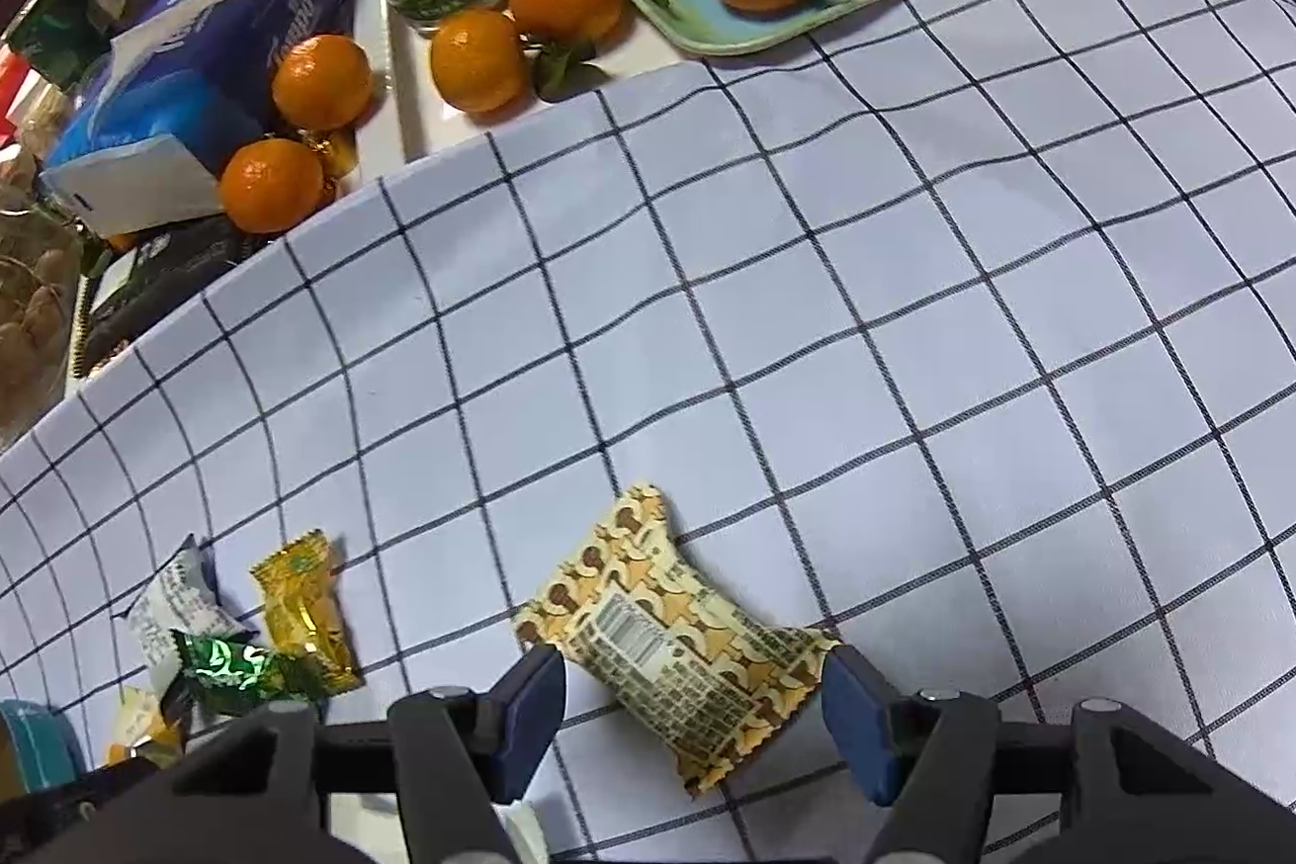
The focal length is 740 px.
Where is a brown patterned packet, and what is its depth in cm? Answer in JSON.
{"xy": [715, 681], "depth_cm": 16.9}
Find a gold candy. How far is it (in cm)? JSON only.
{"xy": [302, 619], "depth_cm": 20.4}
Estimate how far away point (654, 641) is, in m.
0.173
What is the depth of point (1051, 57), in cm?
21.2
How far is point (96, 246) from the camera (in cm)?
27.6
